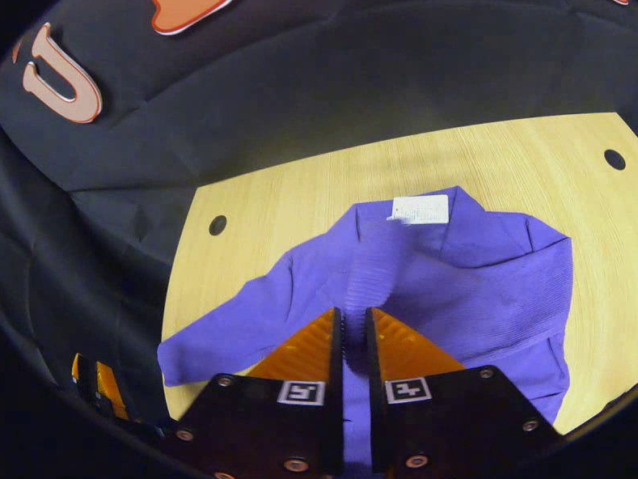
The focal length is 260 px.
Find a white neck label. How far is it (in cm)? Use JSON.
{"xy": [420, 209], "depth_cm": 38.0}
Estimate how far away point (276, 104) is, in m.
0.359
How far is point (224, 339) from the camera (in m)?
0.362
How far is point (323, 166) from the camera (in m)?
0.523
